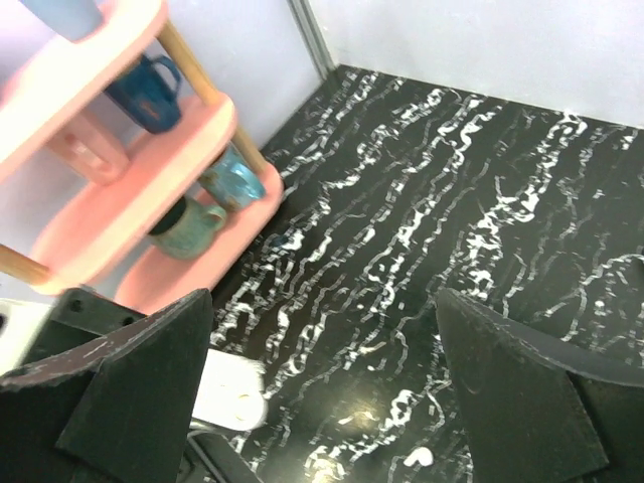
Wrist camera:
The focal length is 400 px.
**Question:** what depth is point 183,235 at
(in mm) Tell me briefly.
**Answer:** Point 183,235 is at a depth of 636 millimeters.

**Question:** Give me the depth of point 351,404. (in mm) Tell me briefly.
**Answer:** The range from the camera to point 351,404 is 506 millimeters.

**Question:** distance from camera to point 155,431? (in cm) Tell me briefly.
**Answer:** Point 155,431 is at a depth of 10.0 centimeters.

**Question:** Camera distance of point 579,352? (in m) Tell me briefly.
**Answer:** Point 579,352 is at a depth of 0.086 meters.

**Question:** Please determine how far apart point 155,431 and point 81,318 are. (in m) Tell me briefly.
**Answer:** A string stretched from point 155,431 to point 81,318 would measure 0.175 meters.

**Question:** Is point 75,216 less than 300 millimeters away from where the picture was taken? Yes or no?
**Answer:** No

